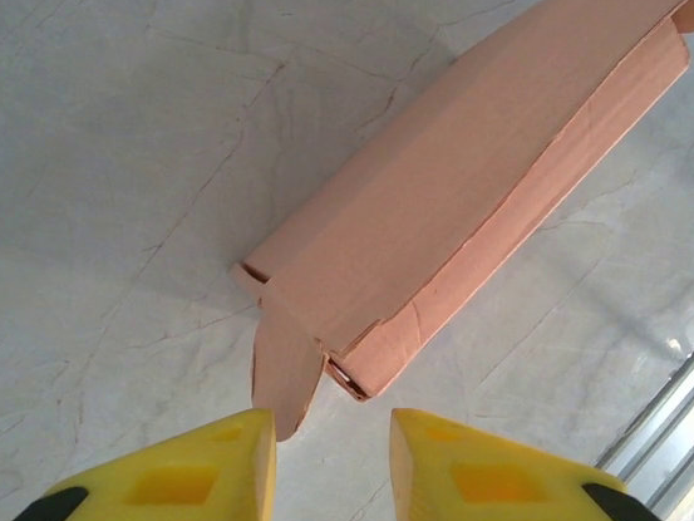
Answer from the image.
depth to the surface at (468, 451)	7 cm
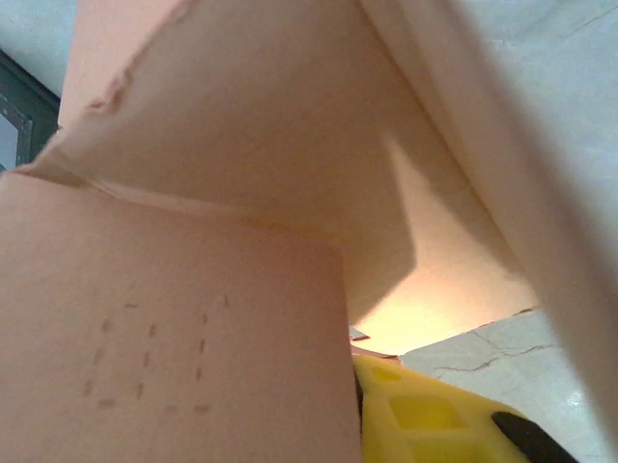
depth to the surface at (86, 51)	21 cm
